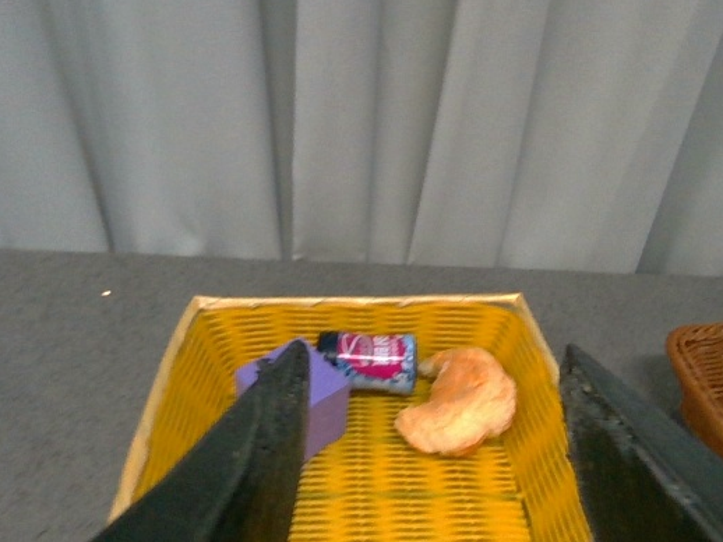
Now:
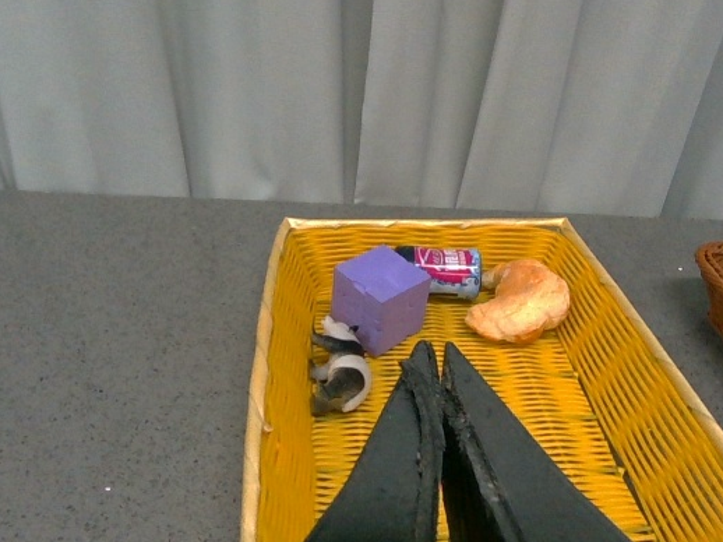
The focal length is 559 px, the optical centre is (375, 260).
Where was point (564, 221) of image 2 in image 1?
[518, 297]
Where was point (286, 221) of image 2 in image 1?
[195, 299]
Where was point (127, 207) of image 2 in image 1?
[36, 265]
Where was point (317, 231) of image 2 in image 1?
[231, 311]
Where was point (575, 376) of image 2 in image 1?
[519, 498]
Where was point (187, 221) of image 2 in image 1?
[101, 283]
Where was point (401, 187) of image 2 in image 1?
[344, 242]
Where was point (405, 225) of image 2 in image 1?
[334, 304]
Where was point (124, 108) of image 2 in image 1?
[23, 159]
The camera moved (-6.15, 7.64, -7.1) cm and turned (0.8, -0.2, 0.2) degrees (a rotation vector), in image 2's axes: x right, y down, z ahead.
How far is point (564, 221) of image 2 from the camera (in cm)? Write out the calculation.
Same point in image 1: (518, 297)
Lens distortion: small
Corrected for the turn = (518, 297) rotated by (-0.8, 0.2, -0.2) degrees = (520, 304)
Parallax in y = 304 - 221 = 83 px
Pixels from centre = 304 - 260 = 44 px
Depth = (focal length * move down - pixels from centre * move ahead) / parallax = (559 * 7.64 - 44 * (-7.1)) / 83 = (4270.76 - (-312.4)) / 83 = 4583.16 / 83 = 55.2 cm
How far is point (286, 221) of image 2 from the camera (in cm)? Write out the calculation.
Same point in image 1: (195, 299)
Lens distortion: small
Corrected for the turn = (195, 299) rotated by (-0.8, 0.2, -0.2) degrees = (197, 307)
Parallax in x = 197 - 286 = -89 px
Pixels from centre = 197 - 375 = -178 px
Depth = (focal length * move right - pixels from centre * move ahead) / parallax = (559 * (-6.15) - (-178) * (-7.1)) / (-89) = (-3437.85 - 1263.8) / (-89) = -4701.65 / (-89) = 52.8 cm
